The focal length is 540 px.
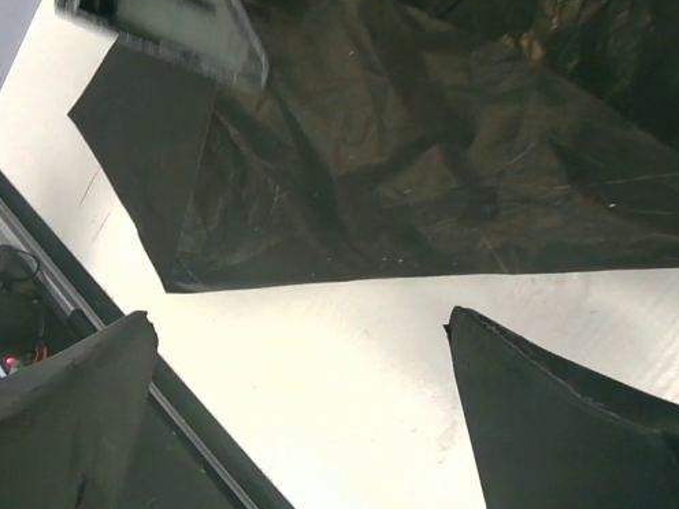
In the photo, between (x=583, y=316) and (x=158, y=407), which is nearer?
(x=583, y=316)

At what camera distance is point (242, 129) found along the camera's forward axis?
40.3 centimetres

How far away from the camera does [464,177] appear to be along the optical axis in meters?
0.328

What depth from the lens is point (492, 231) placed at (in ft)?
1.031

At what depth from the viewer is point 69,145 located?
520mm

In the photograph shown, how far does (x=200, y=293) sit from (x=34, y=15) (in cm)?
40.0

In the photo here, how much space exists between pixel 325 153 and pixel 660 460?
1.042 ft

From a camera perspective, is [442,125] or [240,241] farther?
[240,241]

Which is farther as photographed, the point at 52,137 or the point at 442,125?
the point at 52,137

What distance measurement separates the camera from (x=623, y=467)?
0.232 feet

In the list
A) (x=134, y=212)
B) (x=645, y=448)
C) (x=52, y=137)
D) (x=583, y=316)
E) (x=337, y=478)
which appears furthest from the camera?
(x=52, y=137)

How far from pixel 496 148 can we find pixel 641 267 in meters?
0.101

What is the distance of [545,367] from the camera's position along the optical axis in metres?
0.100

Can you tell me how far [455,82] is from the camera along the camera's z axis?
1.082 ft

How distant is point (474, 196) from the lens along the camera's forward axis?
325mm

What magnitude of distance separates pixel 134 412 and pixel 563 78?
292mm

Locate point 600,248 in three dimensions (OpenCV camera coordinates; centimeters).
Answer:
(13.9, -0.3, 29.2)

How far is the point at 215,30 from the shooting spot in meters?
0.218

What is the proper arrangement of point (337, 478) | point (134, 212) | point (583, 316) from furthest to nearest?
point (134, 212)
point (337, 478)
point (583, 316)

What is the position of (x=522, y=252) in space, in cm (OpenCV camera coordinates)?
(10.3, -0.1, 30.8)

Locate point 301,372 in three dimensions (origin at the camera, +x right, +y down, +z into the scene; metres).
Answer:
(-0.027, 0.085, 0.380)

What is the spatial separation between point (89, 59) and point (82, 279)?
22.0 centimetres

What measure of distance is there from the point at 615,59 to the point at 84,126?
1.492 ft
